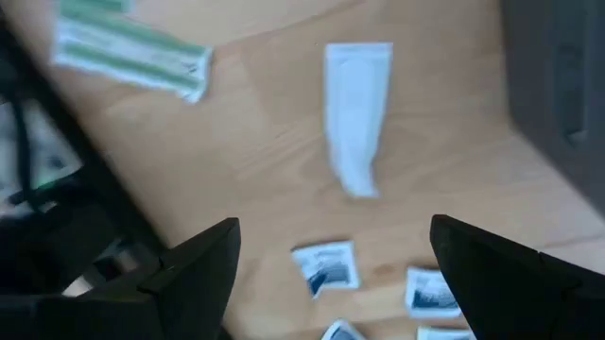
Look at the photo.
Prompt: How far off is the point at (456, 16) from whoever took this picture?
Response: around 0.15m

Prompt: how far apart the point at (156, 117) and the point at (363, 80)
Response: around 0.13m

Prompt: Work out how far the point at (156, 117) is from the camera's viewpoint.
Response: around 0.19m

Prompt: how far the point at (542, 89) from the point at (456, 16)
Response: around 0.06m

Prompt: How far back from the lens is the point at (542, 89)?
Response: around 0.16m

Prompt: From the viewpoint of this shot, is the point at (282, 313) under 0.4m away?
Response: yep

